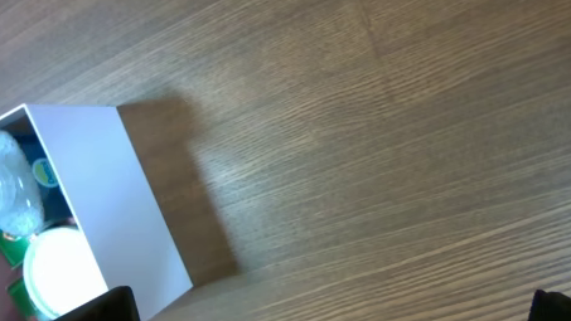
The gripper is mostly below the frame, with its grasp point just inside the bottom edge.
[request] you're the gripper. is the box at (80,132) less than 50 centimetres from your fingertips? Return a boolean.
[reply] True
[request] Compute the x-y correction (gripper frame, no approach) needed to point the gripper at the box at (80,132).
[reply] 22.2 centimetres left and 5.0 centimetres down
